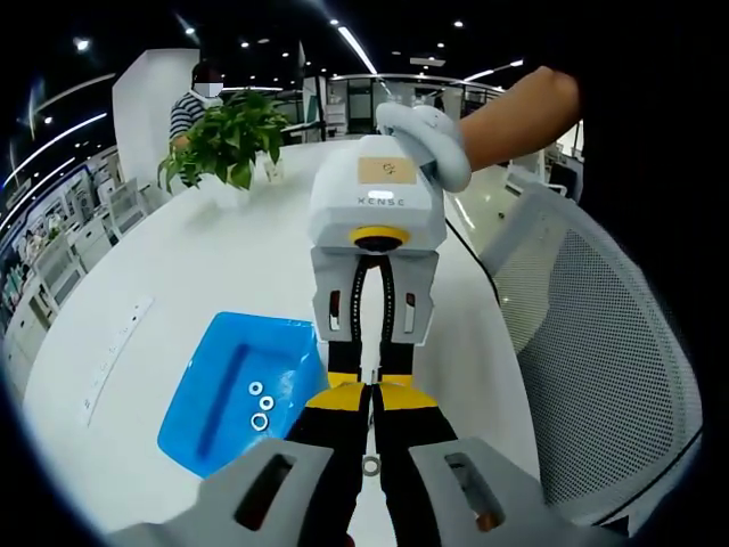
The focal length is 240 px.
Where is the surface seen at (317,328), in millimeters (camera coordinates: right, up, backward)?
(-36, -37, -158)

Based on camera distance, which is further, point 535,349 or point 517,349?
point 517,349

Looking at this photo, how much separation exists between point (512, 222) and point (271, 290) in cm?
38.5

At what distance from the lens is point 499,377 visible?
0.215m

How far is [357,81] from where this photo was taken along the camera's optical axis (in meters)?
4.720

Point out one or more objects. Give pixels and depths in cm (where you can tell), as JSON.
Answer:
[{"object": "container", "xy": [228, 376], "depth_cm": 21.4}, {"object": "mesh chair", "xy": [604, 343]}]

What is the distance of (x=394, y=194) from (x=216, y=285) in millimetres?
363

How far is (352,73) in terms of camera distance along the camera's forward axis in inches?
178.40

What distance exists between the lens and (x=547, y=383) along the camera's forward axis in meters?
0.200

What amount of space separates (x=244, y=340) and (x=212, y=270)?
21.0 centimetres

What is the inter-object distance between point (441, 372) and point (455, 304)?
10.3 centimetres

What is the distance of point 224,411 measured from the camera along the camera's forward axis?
7.21 inches

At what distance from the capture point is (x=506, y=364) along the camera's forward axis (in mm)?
226

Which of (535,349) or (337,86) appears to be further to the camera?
(337,86)

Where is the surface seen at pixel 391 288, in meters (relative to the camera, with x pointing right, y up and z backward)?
(0.014, -0.010, -0.162)

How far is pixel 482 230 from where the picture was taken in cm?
209.1

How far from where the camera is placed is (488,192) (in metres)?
2.975

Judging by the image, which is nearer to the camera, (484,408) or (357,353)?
(357,353)
